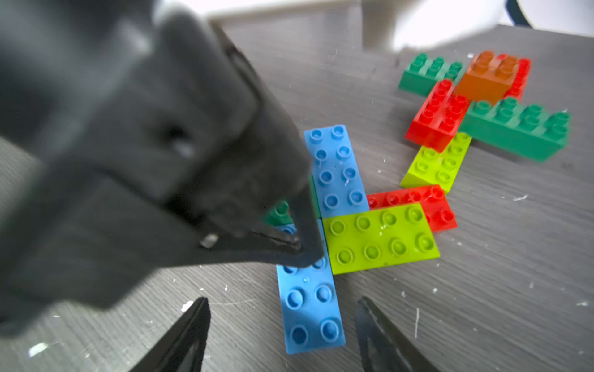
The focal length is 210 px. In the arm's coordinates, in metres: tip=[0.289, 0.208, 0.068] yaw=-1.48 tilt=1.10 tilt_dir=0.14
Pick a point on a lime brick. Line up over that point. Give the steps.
Lime brick: pixel (434, 168)
Where the gripper would land: (291, 312)
Gap right in the image ~ 0.116 m
Gap up in the image ~ 0.097 m
Image right, in the arm's axes = (cos(yaw), sin(yaw)) = (cos(-1.48), sin(-1.48)) = (0.091, -0.996)
Image up, in the arm's axes = (-sin(yaw), cos(yaw)) = (0.996, 0.091)
Move = gap right * image right + gap up * image up = 0.116 * (0.091, -0.996) + 0.097 * (0.996, 0.091) = (0.107, -0.107) m
Target = tip + move = (0.289, 0.208) + (0.107, -0.107) = (0.396, 0.101) m
Distance to move = sqrt(0.107**2 + (-0.107)**2) = 0.151 m
Lined up before moving (within 0.02 m)? 0.151 >= 0.02, so no
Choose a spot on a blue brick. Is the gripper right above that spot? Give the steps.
Blue brick: pixel (335, 171)
Where the gripper would land: (291, 312)
Gap right in the image ~ 0.032 m
Gap up in the image ~ 0.080 m
Image right, in the arm's axes = (cos(yaw), sin(yaw)) = (cos(-1.48), sin(-1.48)) = (0.091, -0.996)
Image up, in the arm's axes = (-sin(yaw), cos(yaw)) = (0.996, 0.091)
Move = gap right * image right + gap up * image up = 0.032 * (0.091, -0.996) + 0.080 * (0.996, 0.091) = (0.083, -0.025) m
Target = tip + move = (0.289, 0.208) + (0.083, -0.025) = (0.372, 0.183) m
Distance to move = sqrt(0.083**2 + (-0.025)**2) = 0.087 m
Lined up (within 0.02 m)? 0.087 >= 0.02, so no
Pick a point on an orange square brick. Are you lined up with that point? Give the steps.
Orange square brick: pixel (487, 79)
Where the gripper would land: (291, 312)
Gap right in the image ~ 0.161 m
Gap up in the image ~ 0.148 m
Image right, in the arm's axes = (cos(yaw), sin(yaw)) = (cos(-1.48), sin(-1.48)) = (0.091, -0.996)
Image up, in the arm's axes = (-sin(yaw), cos(yaw)) = (0.996, 0.091)
Move = gap right * image right + gap up * image up = 0.161 * (0.091, -0.996) + 0.148 * (0.996, 0.091) = (0.162, -0.147) m
Target = tip + move = (0.289, 0.208) + (0.162, -0.147) = (0.451, 0.061) m
Distance to move = sqrt(0.162**2 + (-0.147)**2) = 0.219 m
Lined up (within 0.02 m)? 0.219 >= 0.02, so no
